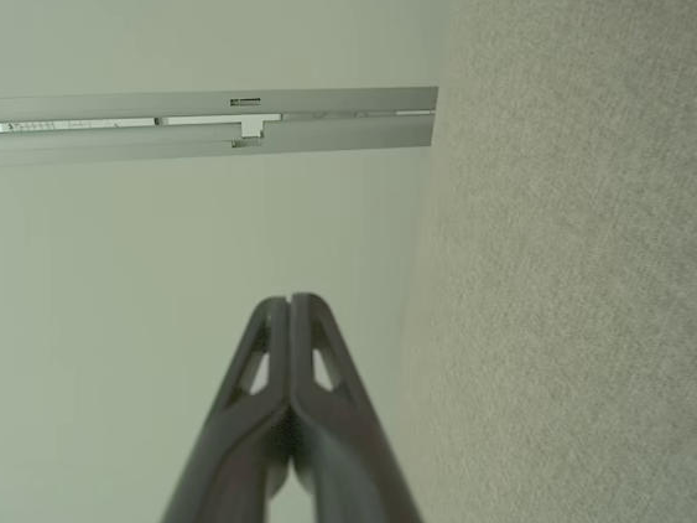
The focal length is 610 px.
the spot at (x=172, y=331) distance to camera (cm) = 85.0
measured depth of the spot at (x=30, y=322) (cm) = 79.7
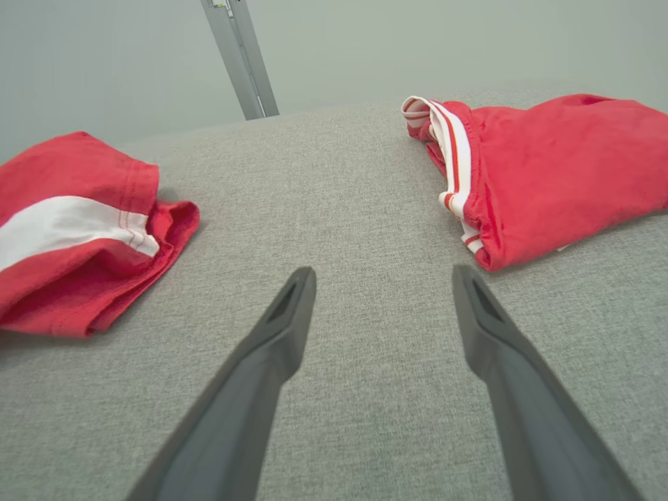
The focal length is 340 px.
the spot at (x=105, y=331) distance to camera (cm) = 20.8
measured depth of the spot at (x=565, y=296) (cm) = 16.6
